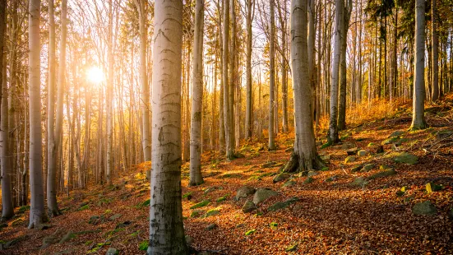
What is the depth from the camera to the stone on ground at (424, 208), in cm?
272.7
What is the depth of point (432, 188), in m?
3.045
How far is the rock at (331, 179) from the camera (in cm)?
482.0
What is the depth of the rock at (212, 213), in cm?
482.6
